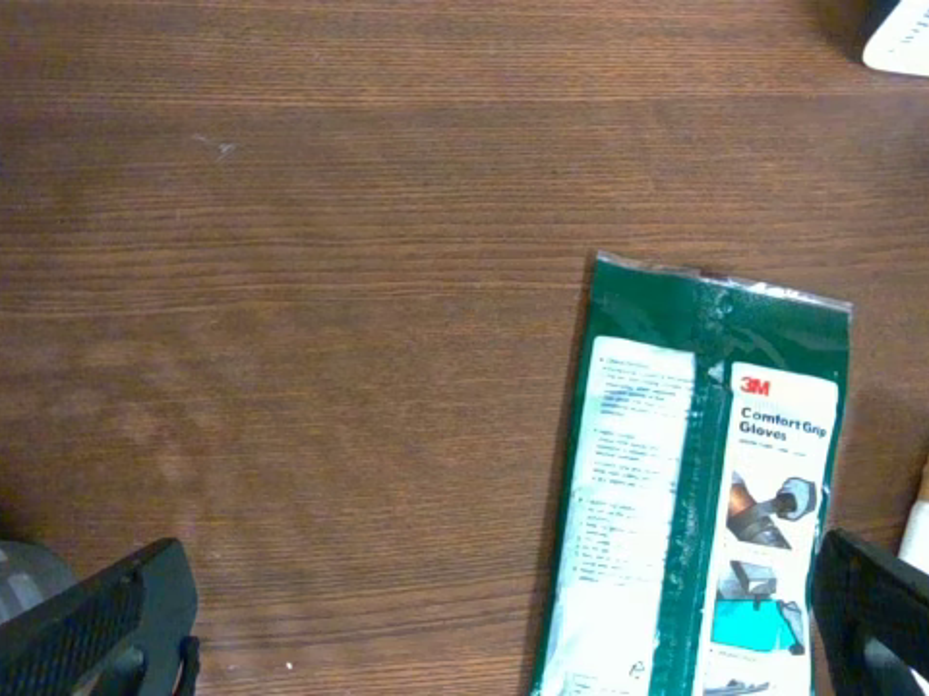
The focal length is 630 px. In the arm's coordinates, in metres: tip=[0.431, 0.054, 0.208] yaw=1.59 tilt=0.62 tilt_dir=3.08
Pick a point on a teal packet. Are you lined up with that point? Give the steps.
Teal packet: at (713, 358)
Where the gripper would land, going straight down: (477, 489)
Gap right in the picture ≈ 0.117 m
Gap up in the picture ≈ 0.066 m
Picture right, in the arm's axes = (cos(yaw), sin(yaw)) = (cos(1.59), sin(1.59)) = (-0.019, 1.000)
Picture up, in the arm's axes = (-sin(yaw), cos(yaw)) = (-1.000, -0.019)
Move = gap right · picture right + gap up · picture up = 0.117 · (-0.019, 1.000) + 0.066 · (-1.000, -0.019) = (-0.068, 0.116) m
Goal = tip + move = (0.431, 0.054) + (-0.068, 0.116) = (0.363, 0.170) m
Distance to move = √((-0.068)² + 0.116²) = 0.134 m
Lined up (within 0.02 m)? 0.134 ≥ 0.02, so no
